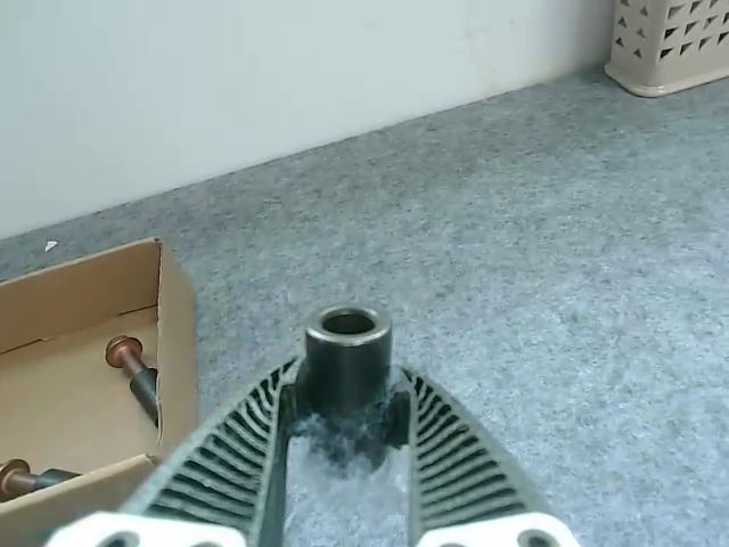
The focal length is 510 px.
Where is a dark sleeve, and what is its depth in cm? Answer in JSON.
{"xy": [346, 358], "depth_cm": 10.2}
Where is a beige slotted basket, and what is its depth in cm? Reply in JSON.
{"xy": [671, 40], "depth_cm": 38.7}
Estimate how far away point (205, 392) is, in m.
0.29
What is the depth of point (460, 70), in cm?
43.8
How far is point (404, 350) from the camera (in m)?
0.29
